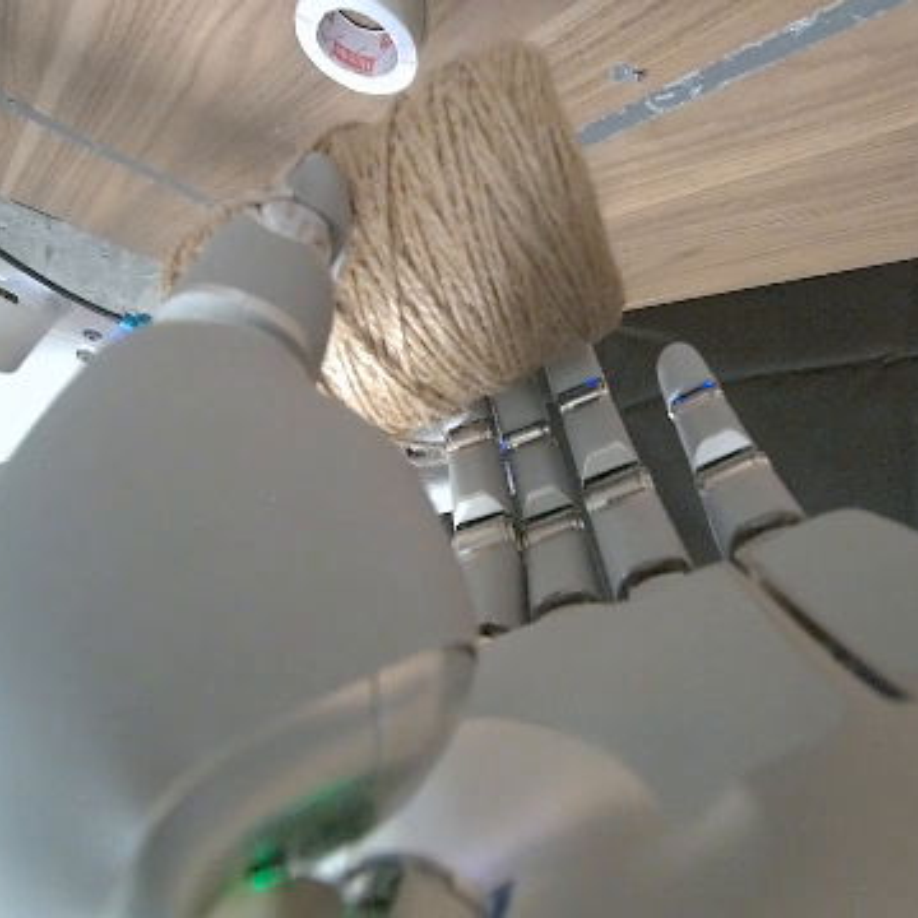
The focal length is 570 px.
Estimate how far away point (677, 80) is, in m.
0.334
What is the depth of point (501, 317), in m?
0.120
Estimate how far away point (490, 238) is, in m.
0.115
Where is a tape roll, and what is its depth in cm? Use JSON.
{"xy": [360, 36], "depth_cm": 32.4}
